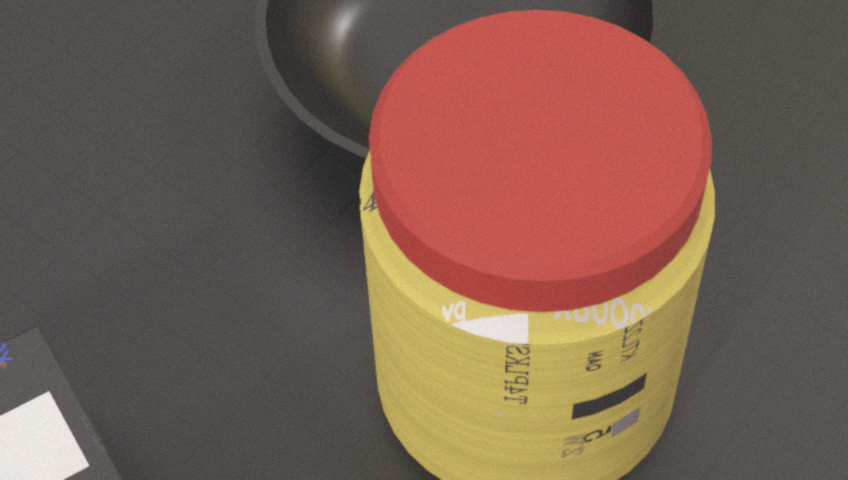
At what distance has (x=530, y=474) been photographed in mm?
350

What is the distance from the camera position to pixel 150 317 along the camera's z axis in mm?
401

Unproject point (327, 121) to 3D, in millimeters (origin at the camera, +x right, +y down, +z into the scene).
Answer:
(-25, -31, 413)

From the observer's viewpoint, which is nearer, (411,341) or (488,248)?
(488,248)

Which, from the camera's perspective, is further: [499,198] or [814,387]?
[814,387]

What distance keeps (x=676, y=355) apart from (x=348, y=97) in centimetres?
13.5

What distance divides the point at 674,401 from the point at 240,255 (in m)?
0.117

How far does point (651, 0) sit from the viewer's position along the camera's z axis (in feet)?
1.388

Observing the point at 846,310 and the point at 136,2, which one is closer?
the point at 846,310

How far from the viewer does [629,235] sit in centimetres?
29.3

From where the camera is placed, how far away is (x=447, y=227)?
0.294m

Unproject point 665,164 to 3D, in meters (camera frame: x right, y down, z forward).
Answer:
(0.046, -0.014, 0.301)

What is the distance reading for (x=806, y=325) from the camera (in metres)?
0.395

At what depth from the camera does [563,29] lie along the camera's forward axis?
1.054ft

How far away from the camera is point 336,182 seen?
0.423 metres

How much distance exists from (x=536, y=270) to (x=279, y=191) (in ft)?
0.479

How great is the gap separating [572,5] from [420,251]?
0.168m
